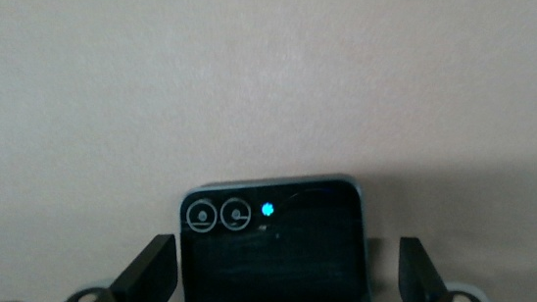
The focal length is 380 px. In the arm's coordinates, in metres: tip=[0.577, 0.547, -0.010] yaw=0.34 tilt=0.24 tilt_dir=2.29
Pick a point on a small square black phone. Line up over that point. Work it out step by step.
Small square black phone: pixel (275, 265)
Where the gripper would land: (291, 246)
Offset right in the picture ≈ -0.003 m
Offset up in the picture ≈ -0.001 m
Picture right, in the arm's axes = (cos(yaw), sin(yaw)) = (cos(0.34), sin(0.34)) = (0.943, 0.333)
Picture up, in the arm's axes = (-sin(yaw), cos(yaw)) = (-0.333, 0.943)
Move = offset right × picture right + offset up × picture up = -0.003 × (0.943, 0.333) + (-0.001) × (-0.333, 0.943) = (-0.002, -0.002) m
Goal = tip + move = (0.577, 0.547) + (-0.002, -0.002) = (0.575, 0.545) m
Length of the move = √((-0.002)² + (-0.002)²) = 0.003 m
Lined up before the move (within 0.02 m)? 0.003 < 0.02, so yes
